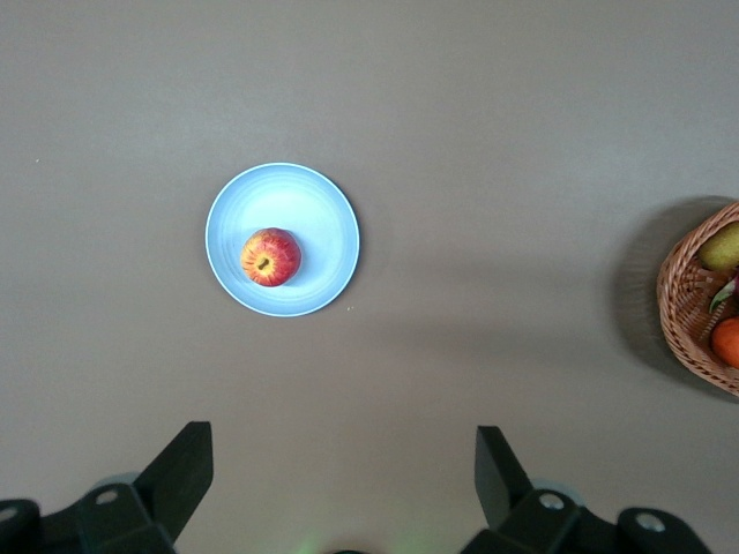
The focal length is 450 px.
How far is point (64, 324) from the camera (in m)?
0.626
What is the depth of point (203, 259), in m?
0.607
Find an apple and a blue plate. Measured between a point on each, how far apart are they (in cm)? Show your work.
Apple: at (270, 253), depth ≈ 53.8 cm
Blue plate: at (289, 196), depth ≈ 58.2 cm
Difference across the image ≈ 7.8 cm
Depth difference = 58.2 - 53.8 = 4.4 cm
Total distance = sqrt(difference across the image^2 + depth difference^2) = sqrt(7.8^2 + 4.4^2) = 9.0 cm
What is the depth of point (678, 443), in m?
0.645
